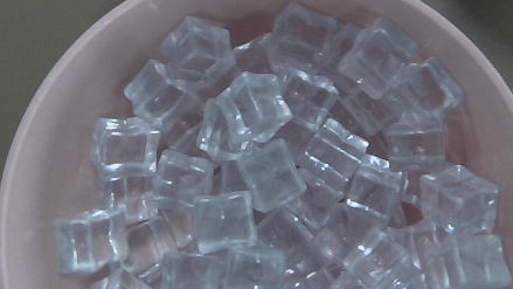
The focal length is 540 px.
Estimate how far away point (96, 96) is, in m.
0.223
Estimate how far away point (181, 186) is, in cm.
24.1
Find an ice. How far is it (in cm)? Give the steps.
Pixel: (91, 238)
Opposite edges: (56, 244), (125, 237)
Size in pixels = √((125 - 56)² + (244 - 237)²) = 69 px
Actual size ≈ 2.7 cm
Depth = focal length × actual size / size in pixels = 540 × 2.7 / 69 = 21.1 cm
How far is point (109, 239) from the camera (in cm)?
23.1
